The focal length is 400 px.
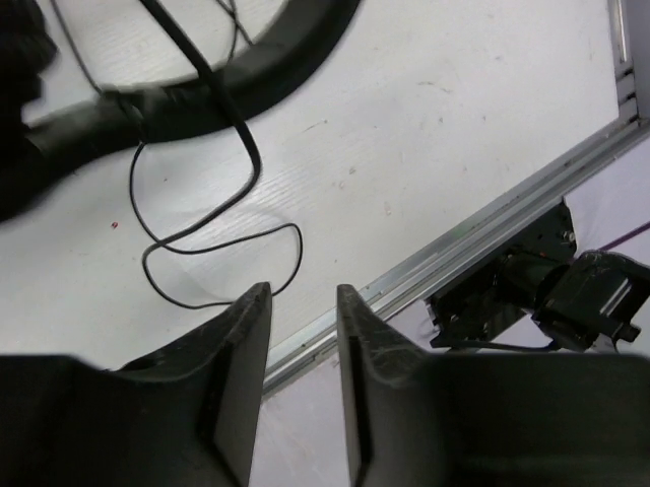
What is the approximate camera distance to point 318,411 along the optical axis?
40.1cm

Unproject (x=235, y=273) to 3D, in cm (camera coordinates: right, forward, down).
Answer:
(-6.8, 33.1, 2.2)

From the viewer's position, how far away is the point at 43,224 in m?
0.270

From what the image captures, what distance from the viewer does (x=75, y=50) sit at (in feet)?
0.825

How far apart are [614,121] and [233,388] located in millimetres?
570

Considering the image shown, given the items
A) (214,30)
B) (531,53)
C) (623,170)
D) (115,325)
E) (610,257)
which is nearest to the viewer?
(214,30)

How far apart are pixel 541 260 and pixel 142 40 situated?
404 mm

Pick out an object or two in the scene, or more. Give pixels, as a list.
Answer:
- headphones (254,81)

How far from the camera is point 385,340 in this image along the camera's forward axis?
90mm

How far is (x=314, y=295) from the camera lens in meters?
0.366

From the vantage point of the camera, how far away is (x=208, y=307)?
0.327m

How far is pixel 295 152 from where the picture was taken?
324 mm

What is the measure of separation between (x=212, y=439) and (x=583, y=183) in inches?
20.53

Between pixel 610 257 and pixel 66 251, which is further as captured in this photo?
pixel 610 257

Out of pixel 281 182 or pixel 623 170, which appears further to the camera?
pixel 623 170

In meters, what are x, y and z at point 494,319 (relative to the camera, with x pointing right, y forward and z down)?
(0.208, 0.466, 0.084)

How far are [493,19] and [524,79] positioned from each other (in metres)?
0.069

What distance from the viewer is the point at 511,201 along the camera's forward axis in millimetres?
434
